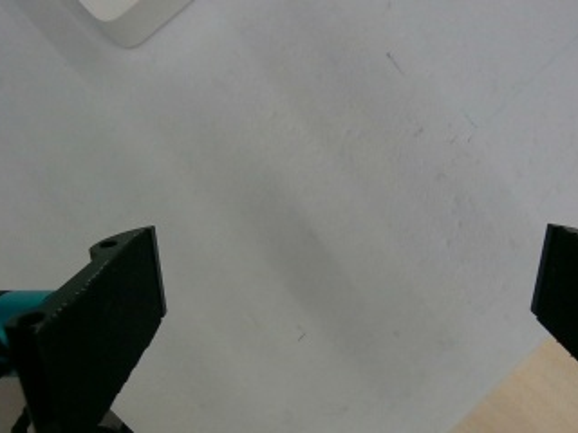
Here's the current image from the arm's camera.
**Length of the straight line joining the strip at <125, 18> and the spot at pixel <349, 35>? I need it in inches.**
Approximately 4.3 in.

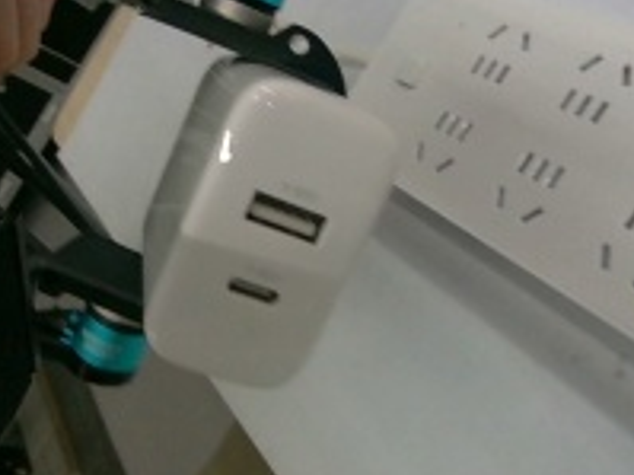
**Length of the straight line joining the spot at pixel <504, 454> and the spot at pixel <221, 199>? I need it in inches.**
Approximately 7.1 in.

